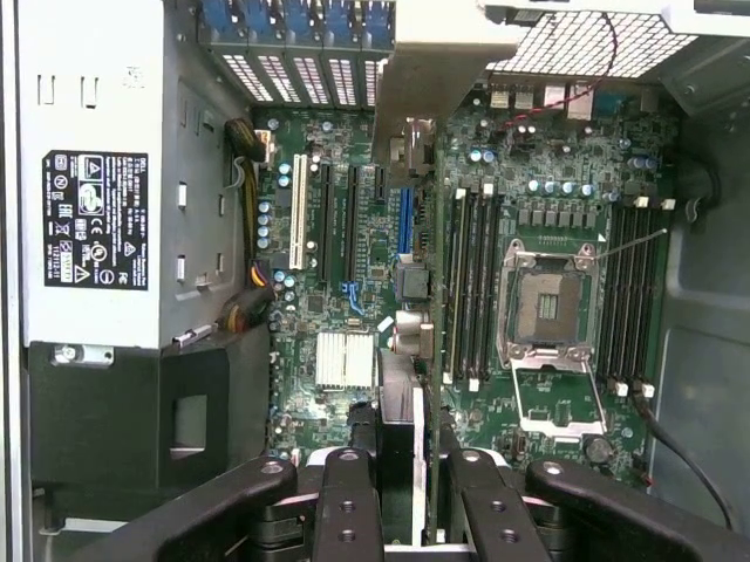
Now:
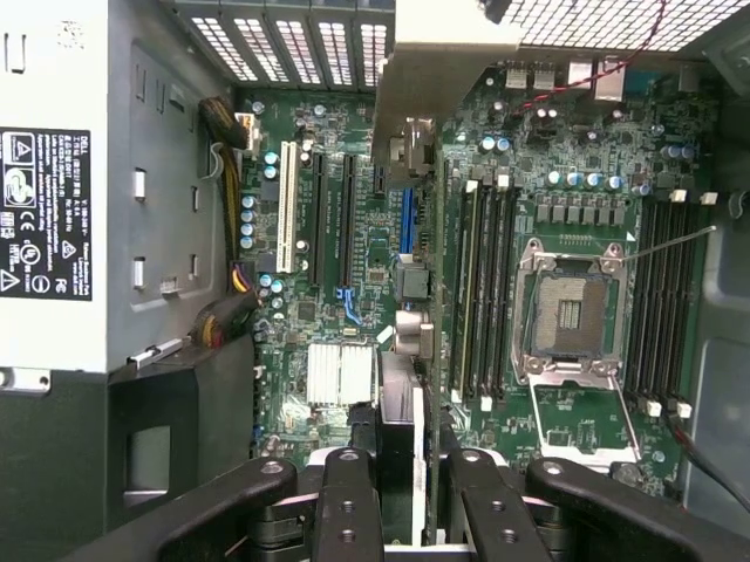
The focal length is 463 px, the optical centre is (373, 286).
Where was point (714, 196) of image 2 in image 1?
[672, 202]
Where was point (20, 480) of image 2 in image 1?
[89, 435]
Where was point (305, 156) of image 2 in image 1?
[314, 167]
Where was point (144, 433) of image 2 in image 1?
[186, 400]
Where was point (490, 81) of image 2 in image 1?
[477, 101]
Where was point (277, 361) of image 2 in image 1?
[289, 348]
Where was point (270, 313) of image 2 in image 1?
[282, 305]
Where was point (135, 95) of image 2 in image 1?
[180, 122]
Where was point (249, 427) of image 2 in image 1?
[265, 406]
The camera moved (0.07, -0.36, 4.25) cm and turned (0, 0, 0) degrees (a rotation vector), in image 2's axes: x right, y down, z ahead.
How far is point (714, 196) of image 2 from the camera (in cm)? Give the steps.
Match in image 1: (672, 202)
Lens distortion: small
Without the rotation = (672, 202) rotated by (0, 0, 0) degrees = (672, 202)
Shift in x = 672 - 714 = -42 px
Pixels from centre = 672 - 373 = 299 px
Depth = (focal length × move right - pixels from centre × move ahead) / shift = (463 × 0.07 - 299 × 4.25) / (-42) = (32.41 - 1270.75) / (-42) = -1238.34 / (-42) = 29.5 cm
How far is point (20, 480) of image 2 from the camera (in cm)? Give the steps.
Match in image 1: (89, 435)
Lens distortion: small
Without the rotation = (89, 435) rotated by (0, 0, 0) degrees = (89, 435)
Shift in x = 89 - 20 = 69 px
Pixels from centre = 89 - 373 = -284 px
Depth = (focal length × move right - pixels from centre × move ahead) / shift = (463 × 0.07 - (-284) × 4.25) / 69 = (32.41 - (-1207)) / 69 = 1239.41 / 69 = 18.0 cm
